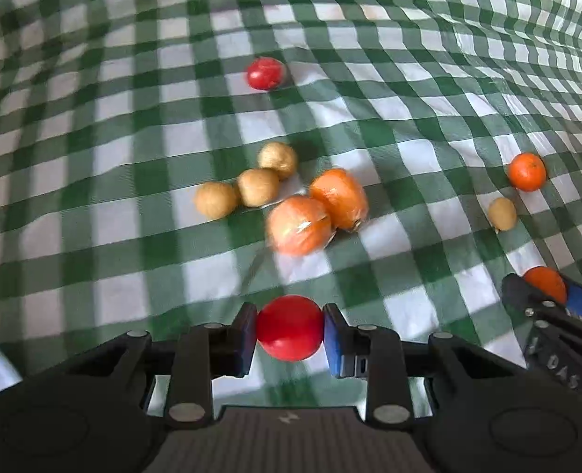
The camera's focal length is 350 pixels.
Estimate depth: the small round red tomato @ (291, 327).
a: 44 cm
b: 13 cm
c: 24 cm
b

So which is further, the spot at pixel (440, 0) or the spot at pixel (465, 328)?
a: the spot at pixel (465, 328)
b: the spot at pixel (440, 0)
b

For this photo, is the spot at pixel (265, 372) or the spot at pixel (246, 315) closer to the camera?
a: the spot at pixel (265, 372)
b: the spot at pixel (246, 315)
b

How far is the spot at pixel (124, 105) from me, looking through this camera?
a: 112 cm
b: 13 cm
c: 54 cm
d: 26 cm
d

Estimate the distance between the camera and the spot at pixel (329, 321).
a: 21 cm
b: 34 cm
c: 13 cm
c

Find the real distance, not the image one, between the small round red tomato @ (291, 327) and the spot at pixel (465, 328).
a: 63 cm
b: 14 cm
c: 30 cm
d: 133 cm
b

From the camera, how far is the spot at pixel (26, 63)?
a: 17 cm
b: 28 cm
b

